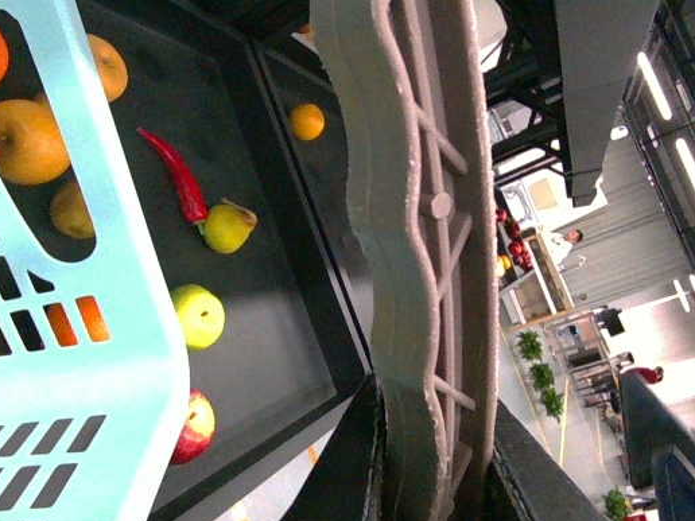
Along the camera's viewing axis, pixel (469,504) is 3.1 inches out.
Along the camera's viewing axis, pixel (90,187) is 9.1 inches out.
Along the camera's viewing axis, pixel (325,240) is 37.6 inches out.
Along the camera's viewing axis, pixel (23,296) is 10.1 inches out.
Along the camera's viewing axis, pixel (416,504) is 2.7 inches out.
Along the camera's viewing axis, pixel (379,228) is 2.7 inches out.
